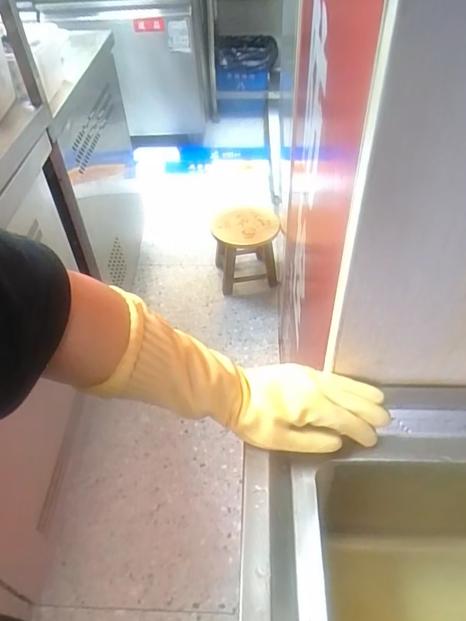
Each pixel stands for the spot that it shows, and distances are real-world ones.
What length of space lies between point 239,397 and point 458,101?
0.29 m

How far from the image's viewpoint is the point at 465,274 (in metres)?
0.39

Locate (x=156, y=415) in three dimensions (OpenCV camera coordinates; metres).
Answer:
(-0.223, 0.308, 1.365)

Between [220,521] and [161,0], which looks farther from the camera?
[161,0]

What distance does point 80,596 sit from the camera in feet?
3.48

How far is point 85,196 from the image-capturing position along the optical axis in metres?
2.07

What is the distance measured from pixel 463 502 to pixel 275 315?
1.06 meters

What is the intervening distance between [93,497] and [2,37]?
41.68 inches

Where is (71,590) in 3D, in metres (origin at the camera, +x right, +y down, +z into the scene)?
(-0.370, 0.641, 1.068)

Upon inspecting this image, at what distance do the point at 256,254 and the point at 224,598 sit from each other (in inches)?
43.21

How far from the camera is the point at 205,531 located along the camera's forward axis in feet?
3.77

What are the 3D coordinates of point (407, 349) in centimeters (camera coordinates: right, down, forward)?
(17.4, 3.9, 46.7)

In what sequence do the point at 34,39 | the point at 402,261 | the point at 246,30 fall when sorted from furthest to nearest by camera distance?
the point at 246,30, the point at 34,39, the point at 402,261

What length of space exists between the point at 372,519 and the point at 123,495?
32.17 inches

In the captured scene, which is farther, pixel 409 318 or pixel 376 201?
pixel 409 318

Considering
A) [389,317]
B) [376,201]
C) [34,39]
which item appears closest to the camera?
[376,201]

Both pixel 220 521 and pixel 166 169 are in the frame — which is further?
pixel 166 169

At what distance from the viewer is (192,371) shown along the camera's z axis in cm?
40.7

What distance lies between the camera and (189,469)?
125.5 cm

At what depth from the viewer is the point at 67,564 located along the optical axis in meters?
1.11

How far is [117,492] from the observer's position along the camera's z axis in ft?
4.04

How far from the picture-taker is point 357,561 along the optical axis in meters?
0.59

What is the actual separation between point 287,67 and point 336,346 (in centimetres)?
163.6
